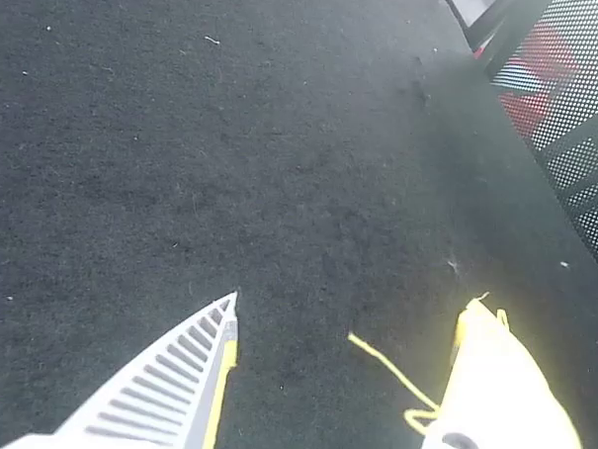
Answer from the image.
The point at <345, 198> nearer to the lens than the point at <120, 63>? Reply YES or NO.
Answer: NO.
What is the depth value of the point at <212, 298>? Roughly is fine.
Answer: The point at <212, 298> sits 0.22 metres from the camera.
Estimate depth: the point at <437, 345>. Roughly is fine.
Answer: As far as I can tell, the point at <437, 345> is 0.28 metres from the camera.
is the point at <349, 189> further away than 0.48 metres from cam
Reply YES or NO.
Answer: NO.
